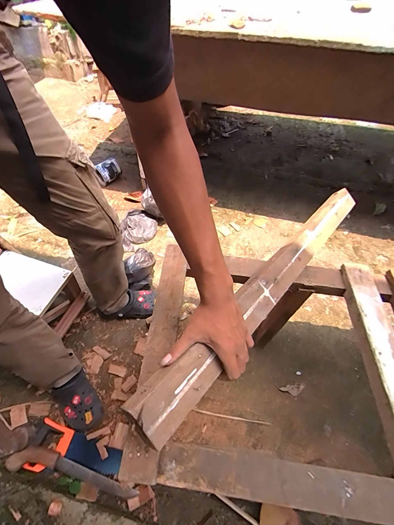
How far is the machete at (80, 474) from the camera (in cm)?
69.7
